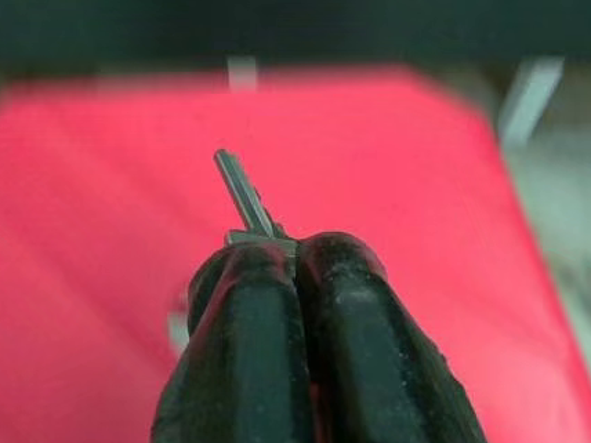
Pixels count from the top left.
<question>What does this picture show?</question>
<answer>Two dark gripper fingers hold a small metal object that looks like a key above a blurry red surface.</answer>
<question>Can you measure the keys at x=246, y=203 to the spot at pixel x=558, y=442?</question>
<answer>approx. 0.133 m</answer>
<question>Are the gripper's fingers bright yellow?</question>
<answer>No, they are black.</answer>
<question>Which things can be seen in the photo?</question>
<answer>Black gripper fingers, a key-like metal piece, a red surface</answer>
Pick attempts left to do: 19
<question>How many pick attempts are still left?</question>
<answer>19 pick attempts</answer>
